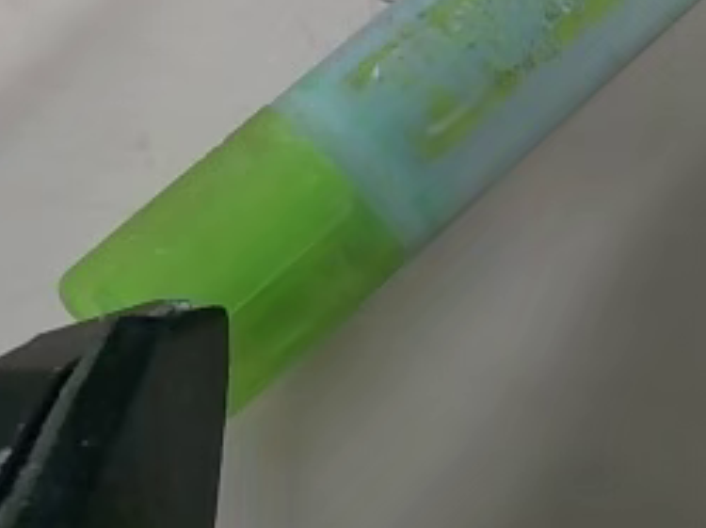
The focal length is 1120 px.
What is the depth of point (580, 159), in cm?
13.1
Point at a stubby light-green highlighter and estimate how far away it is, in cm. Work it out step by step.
Location: (340, 179)
Endpoints: (383, 14), (510, 165)
Size in the image = sqrt((510 - 383)^2 + (165 - 14)^2) = 197 px
True size: about 2.2 cm
Depth = focal length * true size / size in the image = 1120 * 2.2 / 197 = 12.5 cm
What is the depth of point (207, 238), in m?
0.11
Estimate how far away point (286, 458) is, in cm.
11.8
